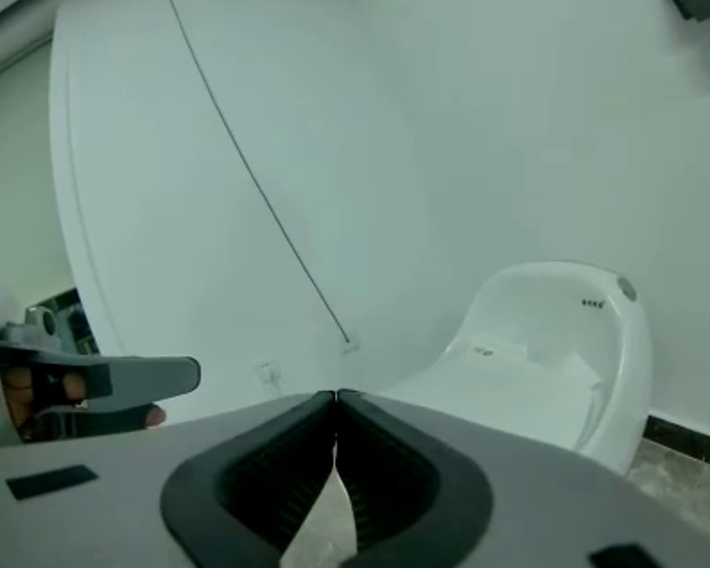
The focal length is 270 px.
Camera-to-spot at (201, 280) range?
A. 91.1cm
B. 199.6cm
A

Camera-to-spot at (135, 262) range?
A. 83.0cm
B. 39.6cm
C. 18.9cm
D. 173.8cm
A

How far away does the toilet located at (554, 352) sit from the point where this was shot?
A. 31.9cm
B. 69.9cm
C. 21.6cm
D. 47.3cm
D

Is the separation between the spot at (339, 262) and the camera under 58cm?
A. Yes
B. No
B

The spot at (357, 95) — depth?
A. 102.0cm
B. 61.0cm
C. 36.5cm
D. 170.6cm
A

